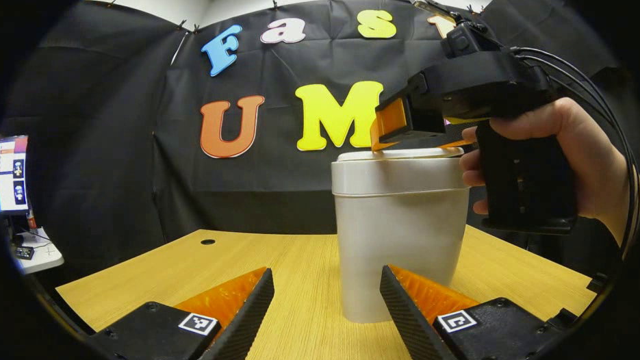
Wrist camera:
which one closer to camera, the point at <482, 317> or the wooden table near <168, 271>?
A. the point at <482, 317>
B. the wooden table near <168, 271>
A

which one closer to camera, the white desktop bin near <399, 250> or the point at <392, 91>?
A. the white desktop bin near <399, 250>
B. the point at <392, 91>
A

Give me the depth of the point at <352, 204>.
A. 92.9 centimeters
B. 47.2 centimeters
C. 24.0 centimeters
C

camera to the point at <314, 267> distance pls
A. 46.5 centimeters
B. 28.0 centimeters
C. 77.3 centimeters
A

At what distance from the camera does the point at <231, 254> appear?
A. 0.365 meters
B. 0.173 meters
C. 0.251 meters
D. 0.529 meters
D

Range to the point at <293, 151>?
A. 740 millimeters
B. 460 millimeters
A

